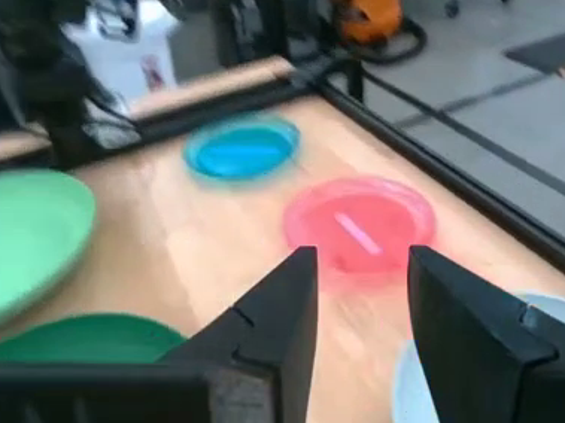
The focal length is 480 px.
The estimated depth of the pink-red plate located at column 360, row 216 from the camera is fifty-one centimetres.
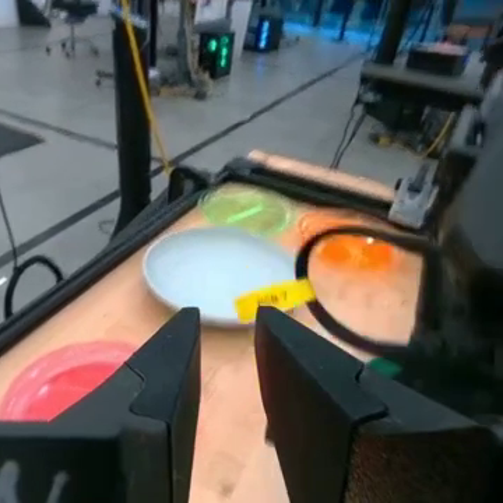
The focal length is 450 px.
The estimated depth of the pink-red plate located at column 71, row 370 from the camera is forty-three centimetres.
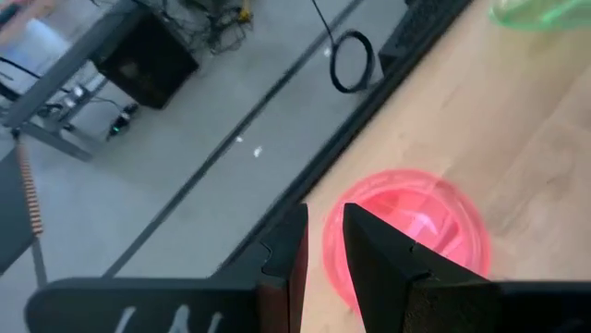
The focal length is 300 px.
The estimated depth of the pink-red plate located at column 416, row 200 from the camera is thirty-one centimetres.
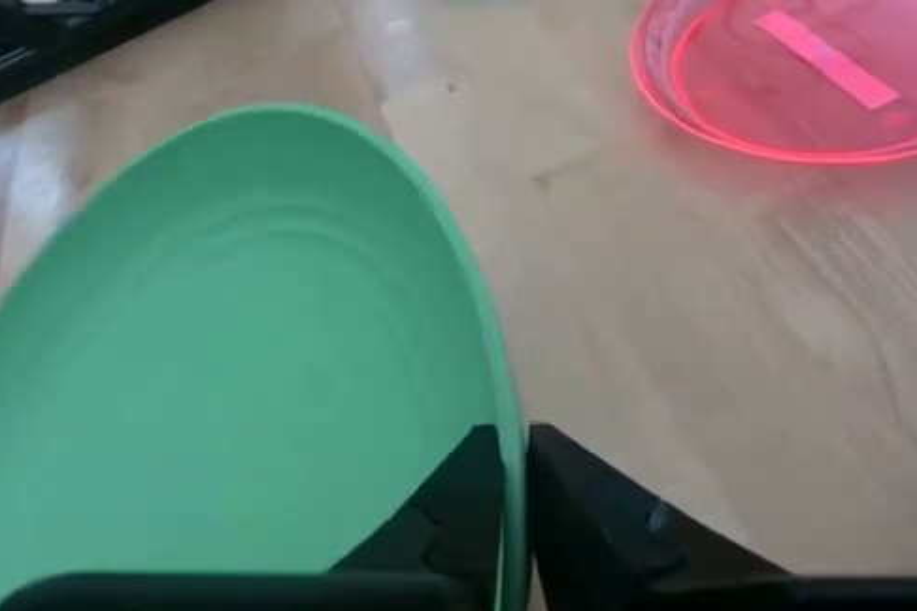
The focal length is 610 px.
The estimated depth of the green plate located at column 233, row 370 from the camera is eighteen centimetres.
